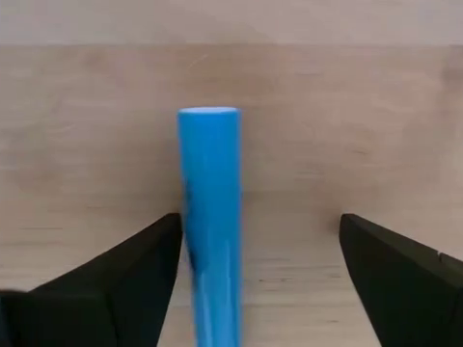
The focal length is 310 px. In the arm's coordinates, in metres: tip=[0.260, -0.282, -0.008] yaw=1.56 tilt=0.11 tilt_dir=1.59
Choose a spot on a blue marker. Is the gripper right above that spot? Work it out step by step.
Blue marker: pixel (209, 212)
Where the gripper would land: (259, 219)
Gap right in the image ~ -0.019 m
Gap up in the image ~ 0.012 m
Image right, in the arm's axes = (cos(yaw), sin(yaw)) = (cos(1.56), sin(1.56)) = (0.011, 1.000)
Image up, in the arm's axes = (-sin(yaw), cos(yaw)) = (-1.000, 0.011)
Move = gap right * image right + gap up * image up = -0.019 * (0.011, 1.000) + 0.012 * (-1.000, 0.011) = (-0.012, -0.019) m
New position = tip + move = (0.260, -0.282) + (-0.012, -0.019) = (0.248, -0.301) m
Distance to move = sqrt((-0.012)**2 + (-0.019)**2) = 0.022 m
Lined up (within 0.02 m)? 0.022 >= 0.02, so no
